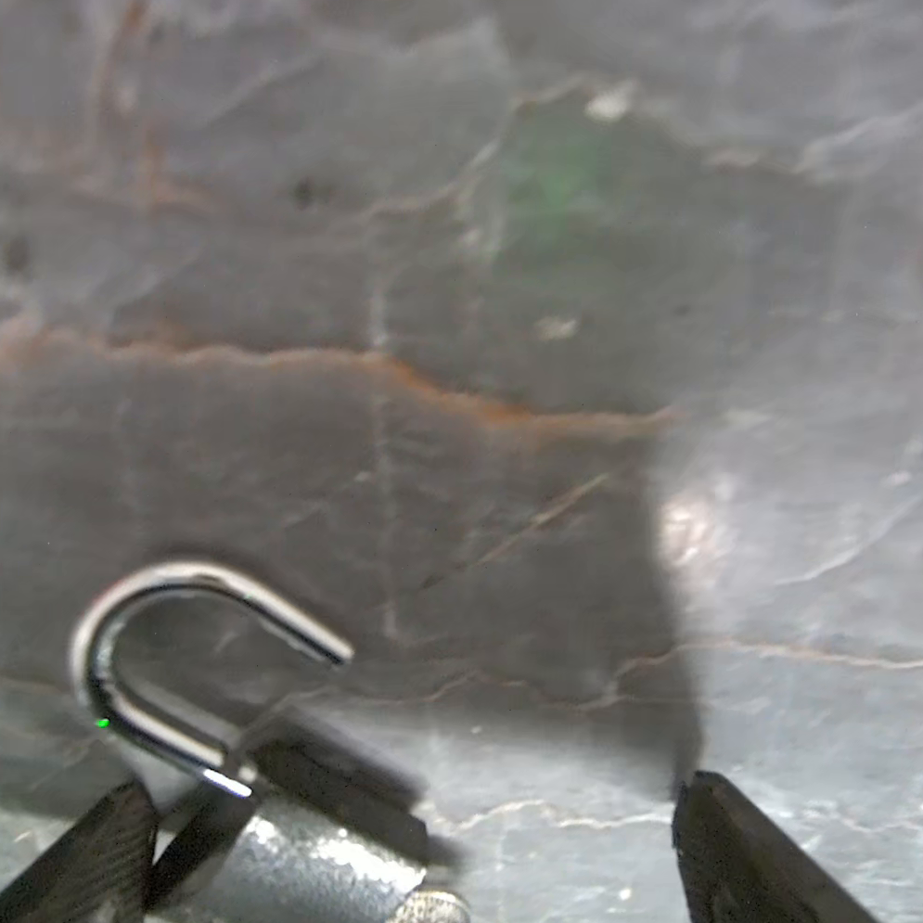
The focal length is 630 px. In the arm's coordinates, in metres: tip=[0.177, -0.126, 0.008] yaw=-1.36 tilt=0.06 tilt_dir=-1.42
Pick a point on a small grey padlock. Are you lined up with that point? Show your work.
Small grey padlock: at (299, 868)
Where the gripper would land: (411, 824)
Gap right in the picture ≈ -0.017 m
Gap up in the picture ≈ -0.003 m
Picture right, in the arm's axes = (cos(yaw), sin(yaw)) = (cos(-1.36), sin(-1.36)) = (0.209, -0.978)
Picture up, in the arm's axes = (-sin(yaw), cos(yaw)) = (0.978, 0.209)
Move = gap right × picture right + gap up × picture up = -0.017 × (0.209, -0.978) + (-0.003) × (0.978, 0.209) = (-0.006, 0.016) m
New position = tip + move = (0.177, -0.126) + (-0.006, 0.016) = (0.171, -0.110) m
Distance to move = √((-0.006)² + 0.016²) = 0.017 m
Lined up (within 0.02 m)? 0.017 < 0.02, so yes
